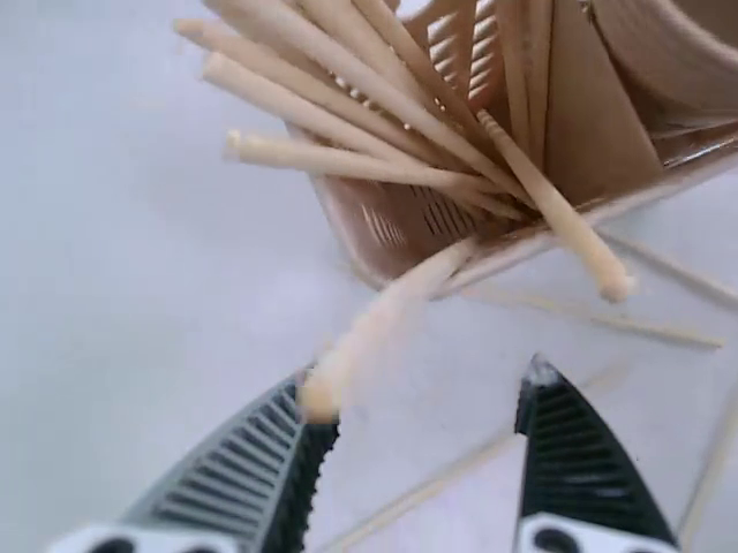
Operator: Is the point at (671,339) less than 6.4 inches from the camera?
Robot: no
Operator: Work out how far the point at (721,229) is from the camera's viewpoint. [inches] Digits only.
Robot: 9.3
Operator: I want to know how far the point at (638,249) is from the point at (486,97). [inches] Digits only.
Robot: 3.9
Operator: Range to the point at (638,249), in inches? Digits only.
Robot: 9.5
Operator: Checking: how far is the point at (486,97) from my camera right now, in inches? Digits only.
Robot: 9.0
